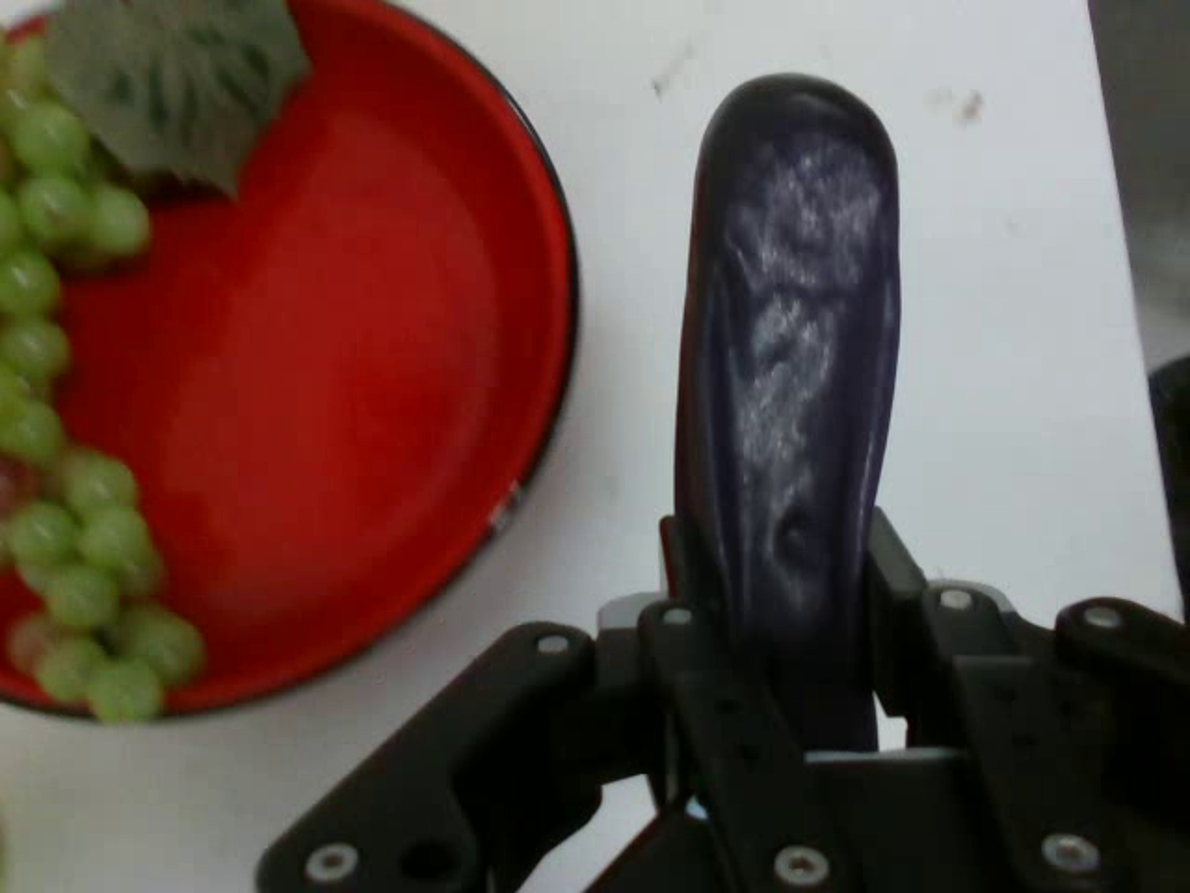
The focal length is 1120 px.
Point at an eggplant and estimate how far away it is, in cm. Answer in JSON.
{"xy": [791, 356], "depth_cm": 17.0}
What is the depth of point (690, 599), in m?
0.16
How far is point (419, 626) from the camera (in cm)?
33.9
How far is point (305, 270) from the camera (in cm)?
37.3
